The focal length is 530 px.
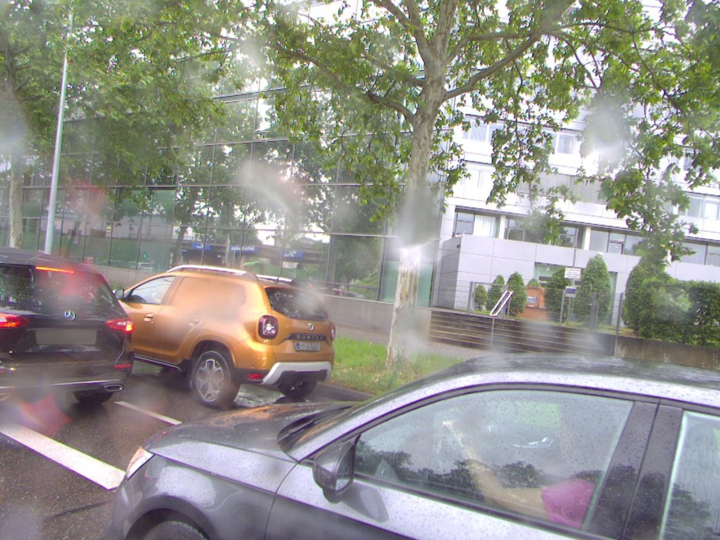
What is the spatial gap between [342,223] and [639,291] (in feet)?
52.9

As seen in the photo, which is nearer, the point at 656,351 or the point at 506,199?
the point at 506,199

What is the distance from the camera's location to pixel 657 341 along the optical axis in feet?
50.2

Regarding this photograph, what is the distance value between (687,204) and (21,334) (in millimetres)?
9271

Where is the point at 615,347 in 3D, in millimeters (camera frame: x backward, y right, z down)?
(-15855, 7813, 2270)

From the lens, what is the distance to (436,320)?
786 inches

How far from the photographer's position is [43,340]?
4.73 meters

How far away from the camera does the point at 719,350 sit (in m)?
14.5

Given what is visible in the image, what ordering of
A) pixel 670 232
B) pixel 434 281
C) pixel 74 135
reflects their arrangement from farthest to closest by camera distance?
pixel 74 135, pixel 434 281, pixel 670 232

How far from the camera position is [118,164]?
18.0 m

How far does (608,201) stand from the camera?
8994 mm

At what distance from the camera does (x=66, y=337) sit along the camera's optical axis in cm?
488

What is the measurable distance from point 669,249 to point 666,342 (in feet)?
24.5

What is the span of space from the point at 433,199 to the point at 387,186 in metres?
1.69

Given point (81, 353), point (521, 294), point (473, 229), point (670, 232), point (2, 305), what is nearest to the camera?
point (2, 305)

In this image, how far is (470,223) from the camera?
45071mm

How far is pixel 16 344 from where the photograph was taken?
464 cm

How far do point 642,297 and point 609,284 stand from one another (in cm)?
381

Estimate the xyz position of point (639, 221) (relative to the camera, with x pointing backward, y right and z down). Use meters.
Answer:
(-9.42, 5.01, -0.84)

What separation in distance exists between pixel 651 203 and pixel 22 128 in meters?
18.7

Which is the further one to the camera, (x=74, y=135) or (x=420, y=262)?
(x=74, y=135)

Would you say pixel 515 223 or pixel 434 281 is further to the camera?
pixel 515 223

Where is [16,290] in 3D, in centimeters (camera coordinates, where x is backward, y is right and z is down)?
(-493, -315, 19)
